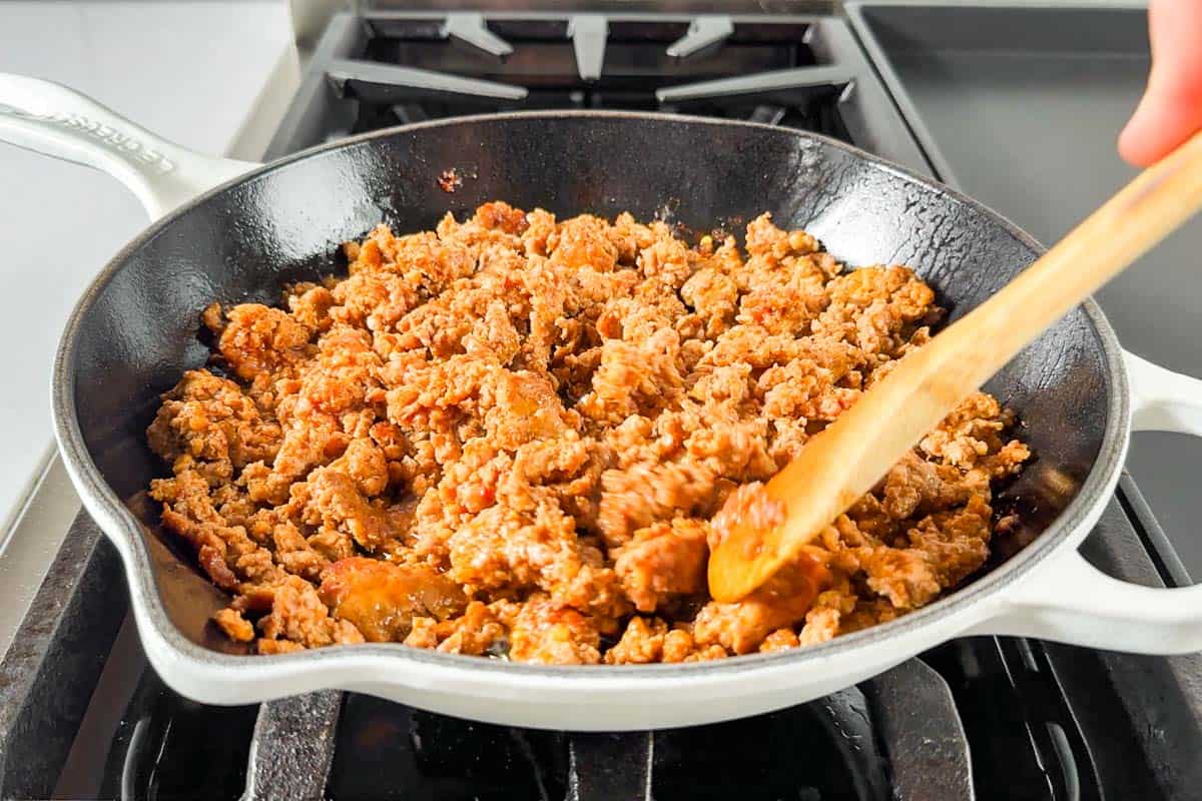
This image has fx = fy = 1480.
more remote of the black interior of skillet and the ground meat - the black interior of skillet
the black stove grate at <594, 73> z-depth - 54.1 centimetres
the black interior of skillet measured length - 27.6 centimetres
